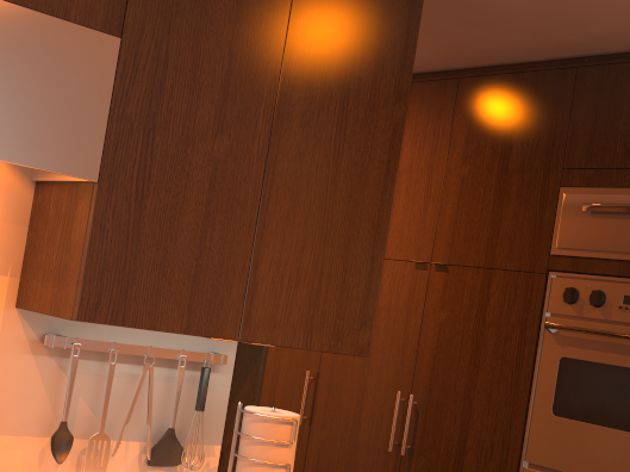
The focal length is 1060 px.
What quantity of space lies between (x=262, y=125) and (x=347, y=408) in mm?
2380

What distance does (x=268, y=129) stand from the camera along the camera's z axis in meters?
2.57

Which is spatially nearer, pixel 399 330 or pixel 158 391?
pixel 158 391

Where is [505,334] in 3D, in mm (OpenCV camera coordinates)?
(736, 381, 4097)

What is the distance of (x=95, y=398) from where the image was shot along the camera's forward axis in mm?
2641

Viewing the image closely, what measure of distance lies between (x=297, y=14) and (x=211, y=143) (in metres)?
0.41

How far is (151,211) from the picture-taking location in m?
2.37

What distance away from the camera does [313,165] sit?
2674mm

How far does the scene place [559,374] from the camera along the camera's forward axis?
12.7 ft

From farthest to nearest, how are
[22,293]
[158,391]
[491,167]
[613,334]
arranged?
[491,167] > [613,334] > [158,391] > [22,293]

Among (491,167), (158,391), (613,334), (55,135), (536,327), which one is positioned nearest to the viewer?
(55,135)

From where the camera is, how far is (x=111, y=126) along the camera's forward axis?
2.30m

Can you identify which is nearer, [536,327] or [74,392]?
[74,392]

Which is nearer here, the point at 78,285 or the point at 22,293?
the point at 78,285

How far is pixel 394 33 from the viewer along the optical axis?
283cm

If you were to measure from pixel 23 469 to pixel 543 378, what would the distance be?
2088mm

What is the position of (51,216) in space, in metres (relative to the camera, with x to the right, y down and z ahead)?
(-0.61, -0.05, 2.42)

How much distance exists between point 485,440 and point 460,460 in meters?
0.15

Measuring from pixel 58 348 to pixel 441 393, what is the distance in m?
2.10

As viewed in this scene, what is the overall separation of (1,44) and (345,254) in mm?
1048

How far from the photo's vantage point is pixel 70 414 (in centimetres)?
260

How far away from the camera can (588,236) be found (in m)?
3.87

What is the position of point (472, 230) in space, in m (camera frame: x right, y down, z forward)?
(0.64, -0.02, 4.31)
